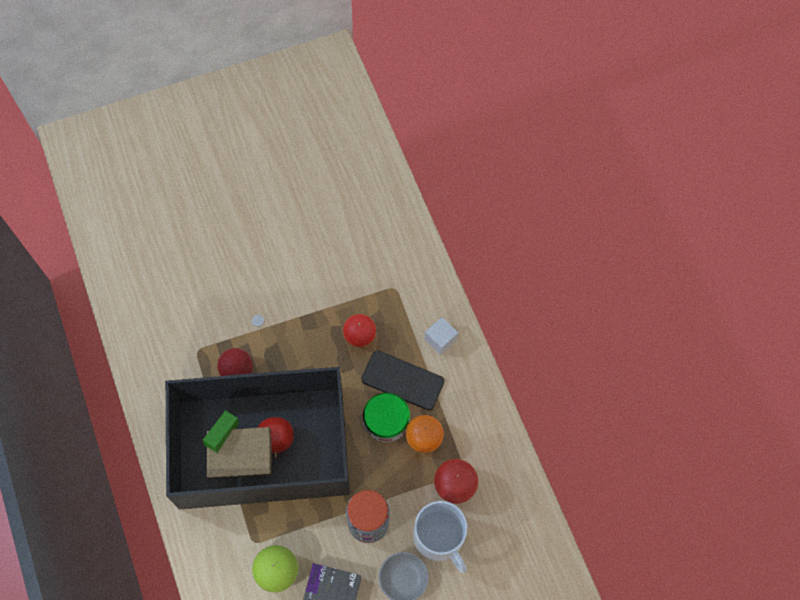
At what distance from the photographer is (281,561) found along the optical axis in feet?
5.777

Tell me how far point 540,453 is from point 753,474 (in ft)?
1.721

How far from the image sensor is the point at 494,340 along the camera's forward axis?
272.3 centimetres

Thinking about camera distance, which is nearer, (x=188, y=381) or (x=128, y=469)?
(x=188, y=381)

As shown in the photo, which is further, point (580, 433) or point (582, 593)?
point (580, 433)

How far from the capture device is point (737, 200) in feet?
9.455

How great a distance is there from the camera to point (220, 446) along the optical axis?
1.812m

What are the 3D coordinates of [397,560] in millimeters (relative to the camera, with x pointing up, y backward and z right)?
(-448, -1824, -4)

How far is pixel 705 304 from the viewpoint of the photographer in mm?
2769

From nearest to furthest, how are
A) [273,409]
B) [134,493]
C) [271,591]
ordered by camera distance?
[271,591] < [273,409] < [134,493]

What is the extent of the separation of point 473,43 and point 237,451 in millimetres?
1665

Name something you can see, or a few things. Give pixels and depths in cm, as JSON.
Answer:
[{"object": "bowl", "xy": [403, 576], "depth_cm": 181.9}]

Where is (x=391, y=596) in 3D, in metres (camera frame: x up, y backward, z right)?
(-0.502, -1.796, -0.014)

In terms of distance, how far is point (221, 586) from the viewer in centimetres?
181.2

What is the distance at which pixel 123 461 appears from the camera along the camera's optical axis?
259.2cm

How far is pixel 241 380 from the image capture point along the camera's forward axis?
184.0cm

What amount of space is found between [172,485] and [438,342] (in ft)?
1.745

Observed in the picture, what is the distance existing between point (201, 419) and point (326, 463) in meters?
0.241
